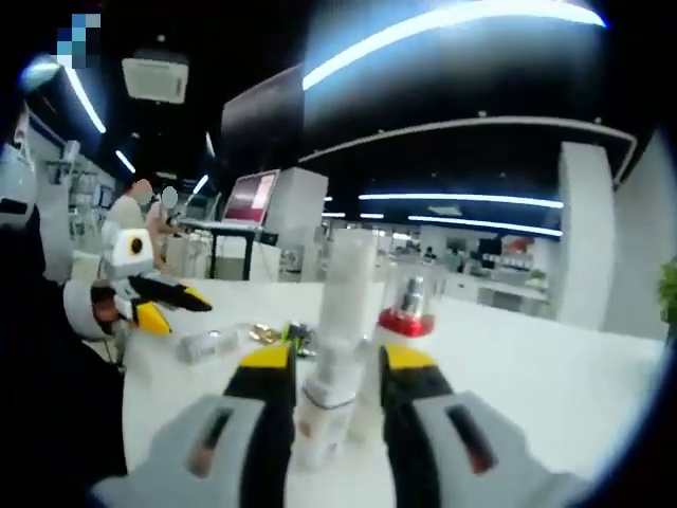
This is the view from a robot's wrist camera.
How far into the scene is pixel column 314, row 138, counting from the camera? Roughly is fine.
Approximately 3.60 m.
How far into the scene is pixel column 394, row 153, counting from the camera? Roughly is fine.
Approximately 3.64 m.
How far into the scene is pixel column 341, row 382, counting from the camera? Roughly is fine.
Approximately 0.11 m.
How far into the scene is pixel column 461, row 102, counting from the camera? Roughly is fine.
Approximately 1.87 m.
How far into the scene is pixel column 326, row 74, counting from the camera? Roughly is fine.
Approximately 1.63 m.
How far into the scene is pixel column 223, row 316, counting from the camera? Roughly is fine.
Approximately 0.39 m.
